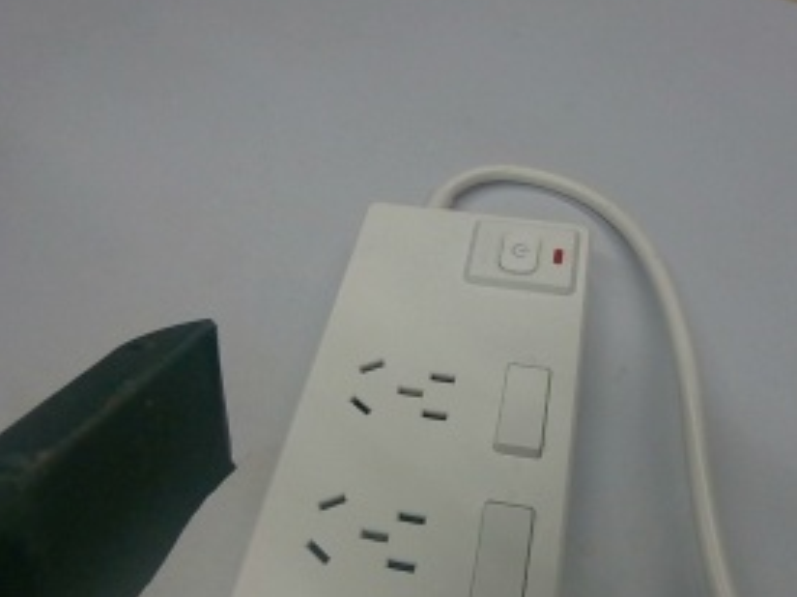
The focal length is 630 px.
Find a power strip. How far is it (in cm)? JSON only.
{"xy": [407, 549], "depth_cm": 16.9}
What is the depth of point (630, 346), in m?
0.230
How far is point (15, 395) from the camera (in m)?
0.225
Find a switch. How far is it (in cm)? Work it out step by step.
Pixel: (505, 546)
Edge pixels: (475, 557), (527, 565)
Apparent size = √((527 − 475)² + (565 − 557)²) = 53 px
Actual size ≈ 1.4 cm
Depth = focal length × actual size / apparent size = 630 × 1.4 / 53 = 16.6 cm
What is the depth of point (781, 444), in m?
0.208
